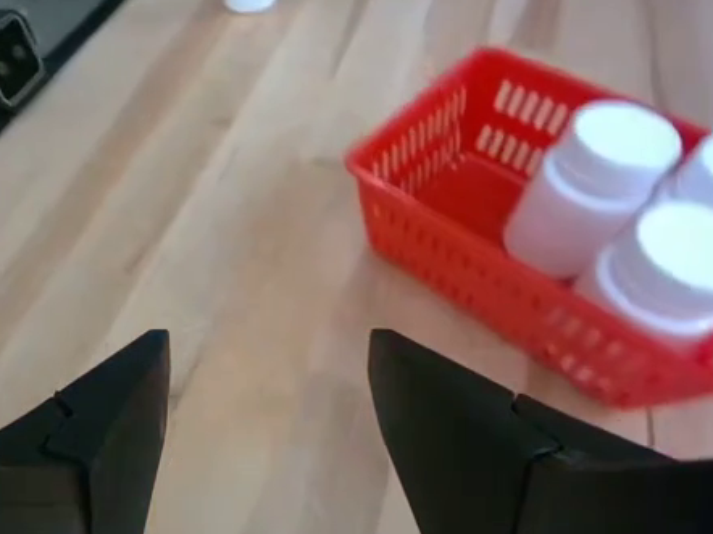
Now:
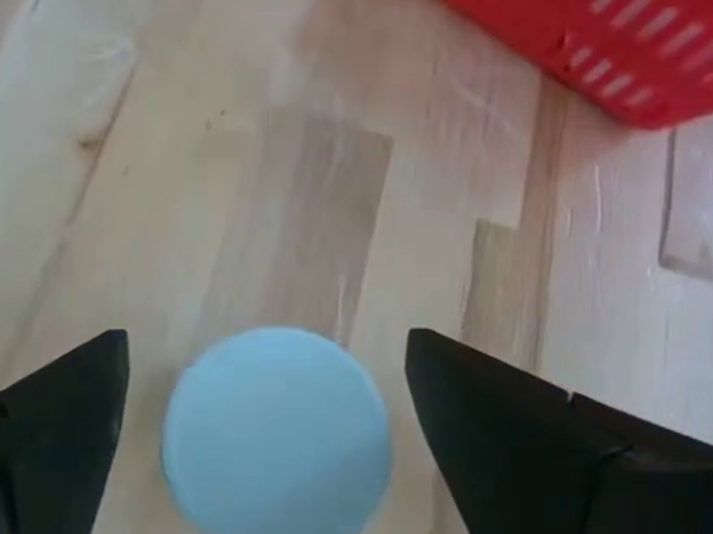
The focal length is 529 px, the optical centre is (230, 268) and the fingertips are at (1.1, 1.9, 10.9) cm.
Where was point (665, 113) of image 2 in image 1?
[628, 398]
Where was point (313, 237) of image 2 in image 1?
[336, 487]
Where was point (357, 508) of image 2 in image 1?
out of view
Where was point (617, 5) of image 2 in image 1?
[561, 322]
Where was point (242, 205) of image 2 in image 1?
[281, 455]
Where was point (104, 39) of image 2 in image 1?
[190, 317]
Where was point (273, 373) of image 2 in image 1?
out of view
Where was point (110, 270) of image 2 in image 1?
[173, 506]
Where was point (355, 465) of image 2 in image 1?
out of view
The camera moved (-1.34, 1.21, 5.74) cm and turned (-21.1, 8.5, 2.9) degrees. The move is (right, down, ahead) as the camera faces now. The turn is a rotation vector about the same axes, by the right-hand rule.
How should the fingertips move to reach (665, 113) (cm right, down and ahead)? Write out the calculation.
In image 1: (628, 398)
Lens distortion: small
With the camera's turn undone = (628, 398) rotated by (21.1, -8.5, -2.9) degrees = (513, 181)
Disparity in x = 513 − 665 = -152 px
Pixels from centre = 513 − 230 = 283 px
Depth = (focal length × move right − pixels from centre × move ahead) ÷ disparity = (529 × (-1.34) − 283 × 5.74) ÷ (-152) = (-708.86 − 1624.42) ÷ (-152) = -2333.28 ÷ (-152) = 15.4 cm
Right of the camera ≈ 12.9 cm
Down from the camera ≈ -4.5 cm
Offset = (right, down, depth) − fingertips = (12.9, -4.5, 15.4) − (1.1, 1.9, 10.9) = (11.8, -6.4, 4.5) cm
Between the fingers? no
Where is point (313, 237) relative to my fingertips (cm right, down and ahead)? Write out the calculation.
In image 1: (336, 487)
Lens distortion: small
With the camera's turn undone = (336, 487) rotated by (21.1, -8.5, -2.9) degrees = (256, 276)
Disparity in x = 256 − 313 = -57 px
Pixels from centre = 256 − 230 = 26 px
Depth = (focal length × move right − pixels from centre × move ahead) ÷ disparity = (529 × (-1.34) − 26 × 5.74) ÷ (-57) = (-708.86 − 149.24) ÷ (-57) = -858.1 ÷ (-57) = 15.1 cm
Right of the camera = (x − centre x) × depth ÷ focal length = (313 − 230) × 15.1 ÷ 529 = 2.4 cm
Down from the camera = (y − centre y) × depth ÷ focal length = (237 − 268) × 15.1 ÷ 529 = -0.9 cm
Offset = (right, down, depth) − fingertips = (2.4, -0.9, 15.1) − (1.1, 1.9, 10.9) = (1.3, -2.8, 4.2) cm
Between the fingers? no
